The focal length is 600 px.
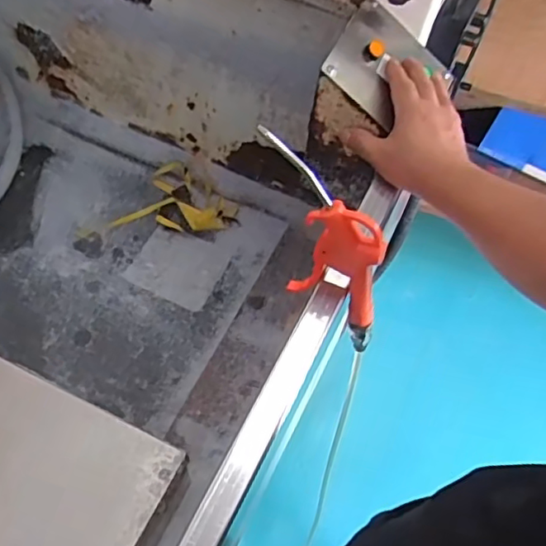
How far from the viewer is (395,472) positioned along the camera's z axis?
4.746ft

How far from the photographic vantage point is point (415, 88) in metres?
0.616

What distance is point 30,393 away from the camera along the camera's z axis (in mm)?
659

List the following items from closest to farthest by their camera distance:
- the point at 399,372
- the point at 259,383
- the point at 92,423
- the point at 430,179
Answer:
the point at 430,179
the point at 92,423
the point at 259,383
the point at 399,372

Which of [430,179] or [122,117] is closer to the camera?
[430,179]

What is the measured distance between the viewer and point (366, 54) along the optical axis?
2.128ft

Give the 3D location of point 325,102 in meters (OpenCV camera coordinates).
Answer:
(0.053, -0.171, 0.640)

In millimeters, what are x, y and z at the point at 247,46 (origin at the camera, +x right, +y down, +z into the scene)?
(-34, -286, 805)

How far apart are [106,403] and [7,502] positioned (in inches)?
9.03

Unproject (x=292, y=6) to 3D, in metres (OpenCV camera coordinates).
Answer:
(0.021, -0.299, 0.719)

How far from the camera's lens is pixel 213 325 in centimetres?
89.0

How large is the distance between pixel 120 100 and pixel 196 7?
0.274m

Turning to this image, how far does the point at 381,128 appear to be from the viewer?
0.632 m

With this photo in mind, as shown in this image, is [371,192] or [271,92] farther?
[271,92]

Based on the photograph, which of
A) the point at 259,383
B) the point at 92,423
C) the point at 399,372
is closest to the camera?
the point at 92,423

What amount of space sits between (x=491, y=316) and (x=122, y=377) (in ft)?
3.277

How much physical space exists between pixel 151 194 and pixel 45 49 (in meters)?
0.275

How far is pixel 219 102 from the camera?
89.9 cm

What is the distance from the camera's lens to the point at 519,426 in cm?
151.2

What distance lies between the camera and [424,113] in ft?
1.950

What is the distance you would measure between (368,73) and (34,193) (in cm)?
61.1

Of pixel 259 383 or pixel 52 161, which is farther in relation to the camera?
pixel 52 161

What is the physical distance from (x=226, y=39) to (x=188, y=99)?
136 mm
